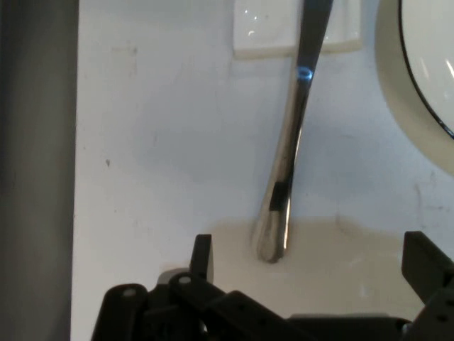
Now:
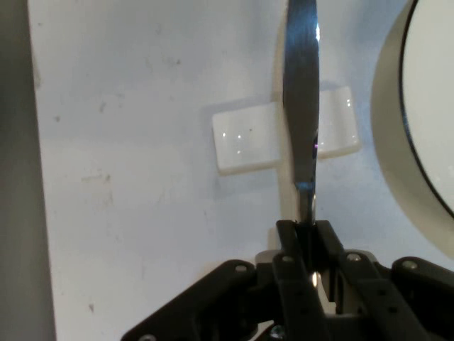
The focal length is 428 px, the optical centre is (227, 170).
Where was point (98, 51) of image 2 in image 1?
out of view
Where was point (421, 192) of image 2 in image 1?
[407, 93]
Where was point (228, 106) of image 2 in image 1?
out of view
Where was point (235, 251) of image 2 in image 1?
[236, 127]
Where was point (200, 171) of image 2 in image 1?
[217, 54]
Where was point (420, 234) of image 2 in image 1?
[398, 129]
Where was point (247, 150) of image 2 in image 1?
[261, 36]
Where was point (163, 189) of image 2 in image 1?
[182, 66]
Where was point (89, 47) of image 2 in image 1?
out of view
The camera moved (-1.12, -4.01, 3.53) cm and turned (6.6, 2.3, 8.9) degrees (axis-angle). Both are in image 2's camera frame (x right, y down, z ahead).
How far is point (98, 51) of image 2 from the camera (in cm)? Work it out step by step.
Match in image 1: out of view, so can't triangulate
Depth by eye ≈ 26.7 cm
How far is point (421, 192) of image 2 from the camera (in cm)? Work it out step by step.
Match in image 1: (407, 93)
Lens distortion: small
With the camera's turn undone = (407, 93) rotated by (-6.6, -2.3, -8.9) degrees = (374, 119)
Parallax in y = 119 - 192 = -73 px
Pixels from centre = 119 - 170 = -51 px
Depth = (focal length * move down - pixels from centre * move ahead) / parallax = (428 * (-4.01) - (-51) * 3.53) / (-73) = (-1716.28 - (-180.03)) / (-73) = -1536.25 / (-73) = 21.0 cm
